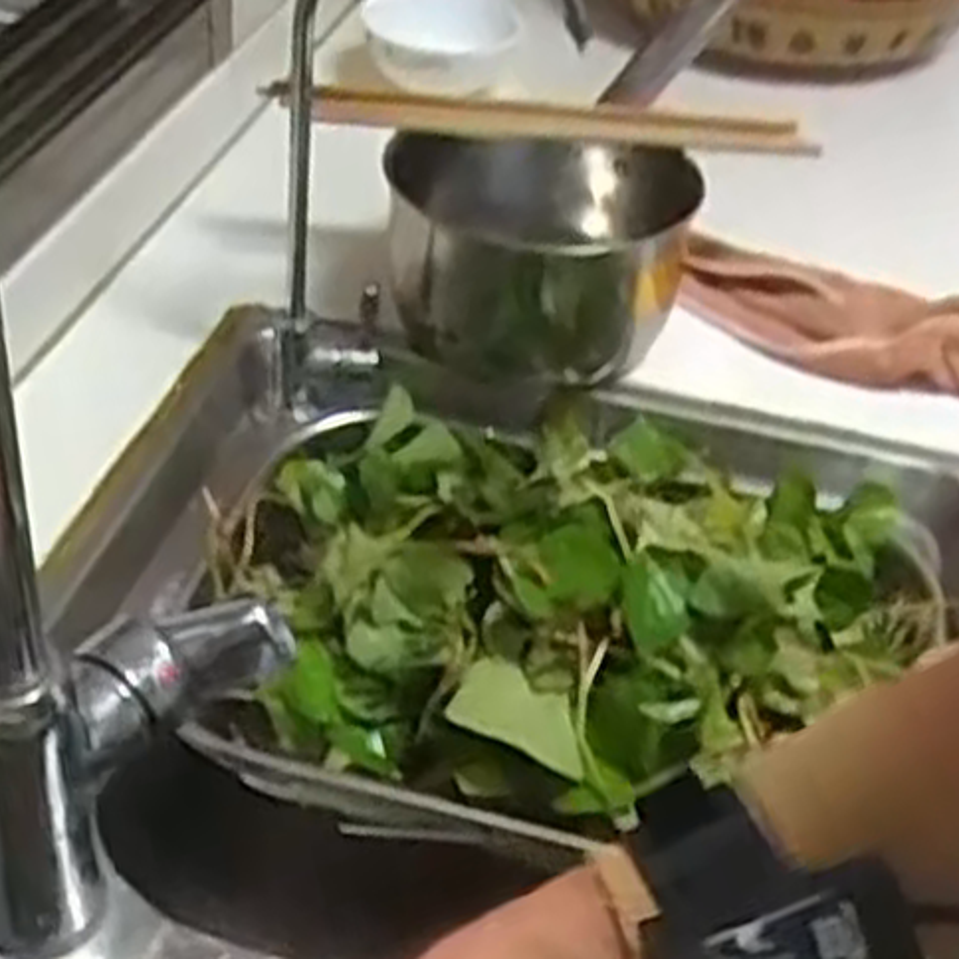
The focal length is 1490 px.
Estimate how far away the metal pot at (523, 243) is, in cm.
78.1
